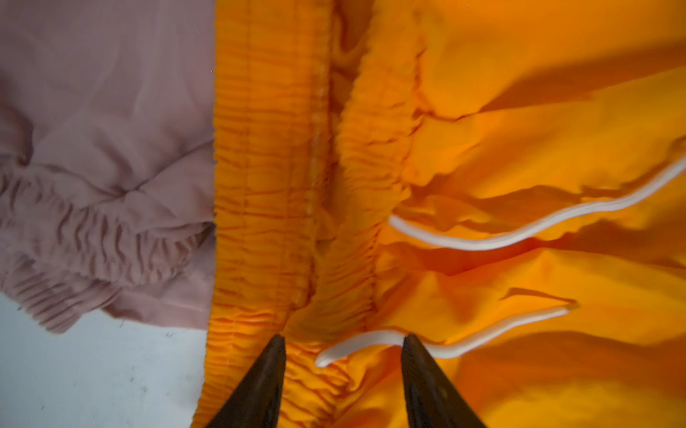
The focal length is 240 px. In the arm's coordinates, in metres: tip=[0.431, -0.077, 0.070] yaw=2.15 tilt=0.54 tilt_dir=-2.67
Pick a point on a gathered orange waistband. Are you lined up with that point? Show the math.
Gathered orange waistband: at (267, 186)
Where the gripper would land: (336, 324)
Offset right in the picture ≈ -0.030 m
Offset up in the picture ≈ 0.060 m
Picture right, in the arm's axes = (cos(yaw), sin(yaw)) = (cos(2.15), sin(2.15)) = (-0.547, 0.837)
Picture up, in the arm's axes = (-sin(yaw), cos(yaw)) = (-0.837, -0.547)
Move = offset right * picture right + offset up * picture up = -0.030 * (-0.547, 0.837) + 0.060 * (-0.837, -0.547) = (-0.034, -0.058) m
New position = tip + move = (0.431, -0.077) + (-0.034, -0.058) = (0.397, -0.135) m
Length of the move = sqrt((-0.034)^2 + (-0.058)^2) = 0.067 m
Lined up (within 0.02 m)? 0.067 >= 0.02, so no
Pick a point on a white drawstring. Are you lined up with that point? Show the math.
White drawstring: at (520, 234)
Where the gripper would land: (336, 324)
Offset right in the picture ≈ 0.093 m
Offset up in the picture ≈ 0.040 m
Picture right, in the arm's axes = (cos(yaw), sin(yaw)) = (cos(2.15), sin(2.15)) = (-0.547, 0.837)
Picture up, in the arm's axes = (-sin(yaw), cos(yaw)) = (-0.837, -0.547)
Move = offset right * picture right + offset up * picture up = 0.093 * (-0.547, 0.837) + 0.040 * (-0.837, -0.547) = (-0.084, 0.056) m
New position = tip + move = (0.431, -0.077) + (-0.084, 0.056) = (0.347, -0.021) m
Length of the move = sqrt((-0.084)^2 + 0.056^2) = 0.101 m
Lined up (within 0.02 m)? 0.101 >= 0.02, so no
